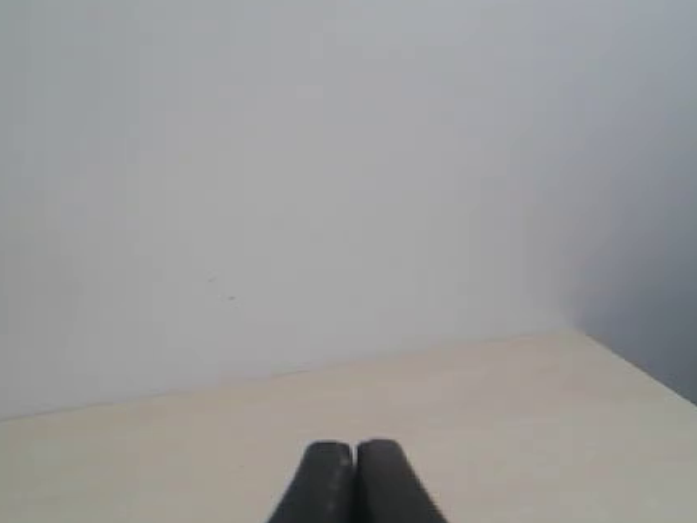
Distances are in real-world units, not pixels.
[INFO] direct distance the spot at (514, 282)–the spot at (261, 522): 0.35 metres
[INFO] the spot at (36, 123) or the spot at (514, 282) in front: The spot at (36, 123)
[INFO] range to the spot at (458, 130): 0.68 metres
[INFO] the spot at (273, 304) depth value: 0.69 metres
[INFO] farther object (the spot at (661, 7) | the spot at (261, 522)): The spot at (661, 7)
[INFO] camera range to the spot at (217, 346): 0.69 metres
